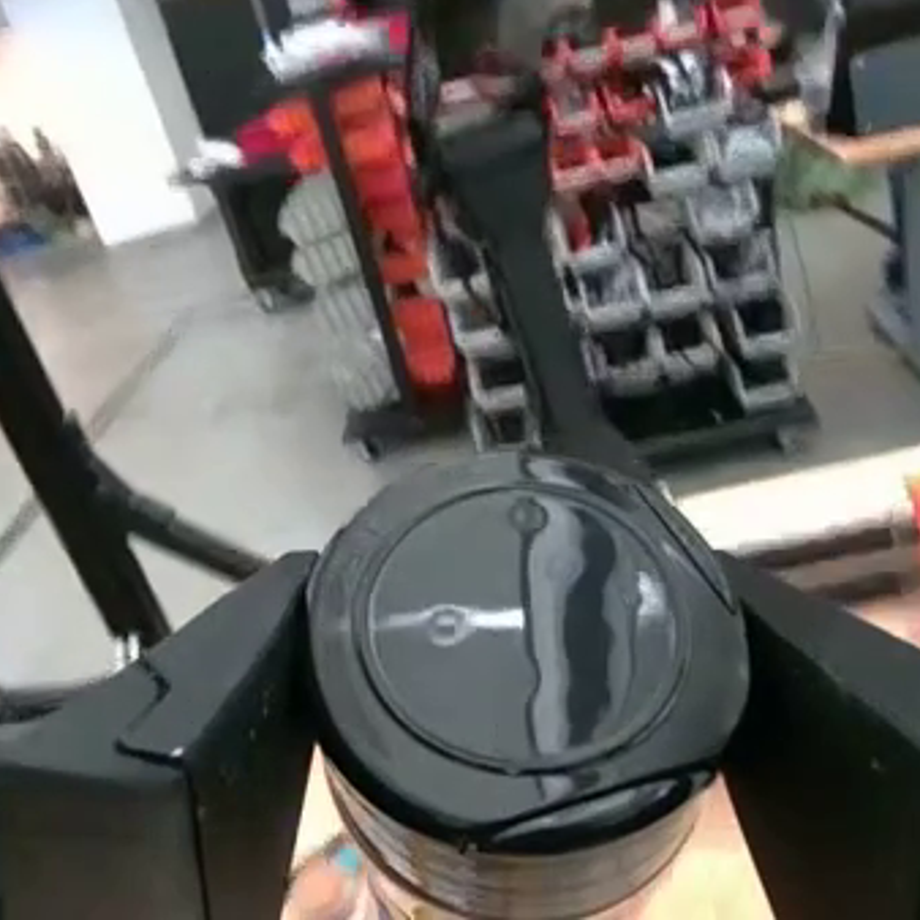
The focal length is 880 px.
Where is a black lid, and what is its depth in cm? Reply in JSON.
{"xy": [529, 638], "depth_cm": 8.3}
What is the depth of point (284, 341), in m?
4.131
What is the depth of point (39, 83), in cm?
488.9
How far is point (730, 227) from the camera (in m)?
2.106
